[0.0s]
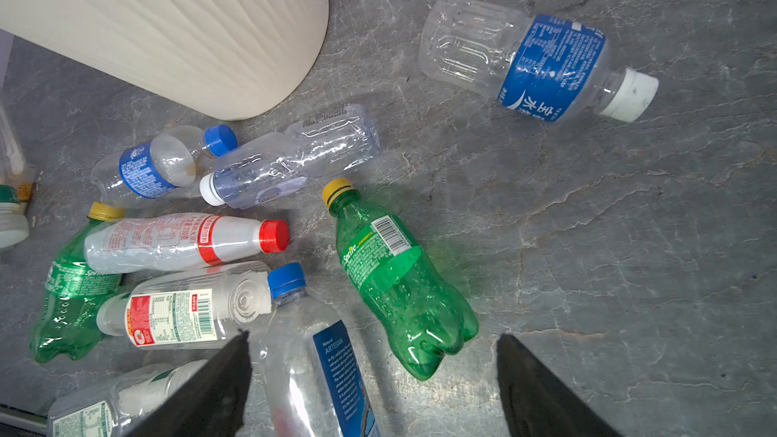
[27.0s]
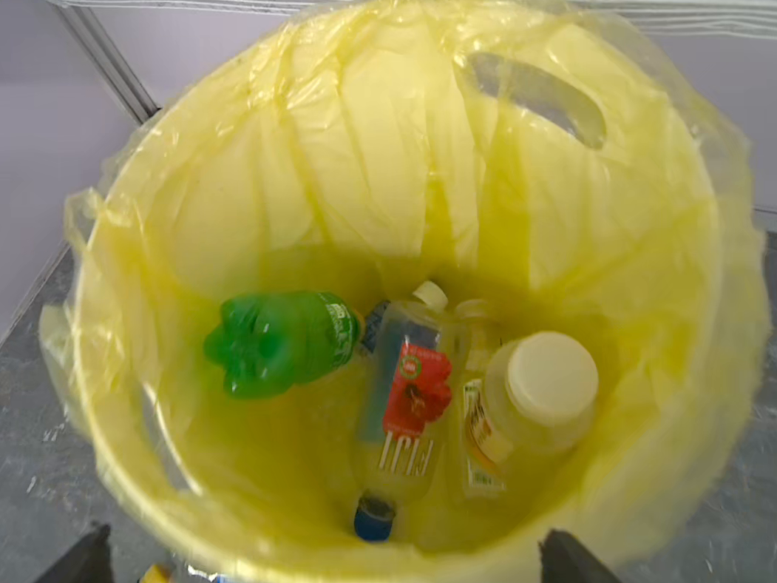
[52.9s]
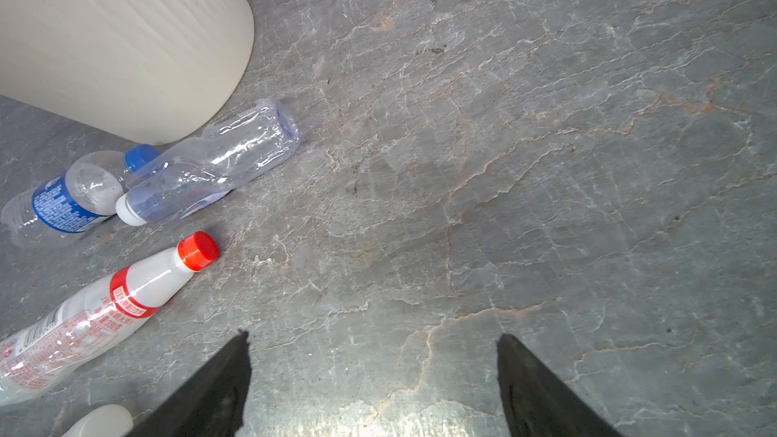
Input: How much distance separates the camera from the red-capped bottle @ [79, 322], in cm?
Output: 23.4 centimetres
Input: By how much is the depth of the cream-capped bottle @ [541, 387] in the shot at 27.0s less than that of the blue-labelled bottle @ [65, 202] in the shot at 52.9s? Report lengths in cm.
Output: 3.7 centimetres
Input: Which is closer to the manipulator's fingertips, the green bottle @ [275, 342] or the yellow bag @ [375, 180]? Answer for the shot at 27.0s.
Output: the green bottle
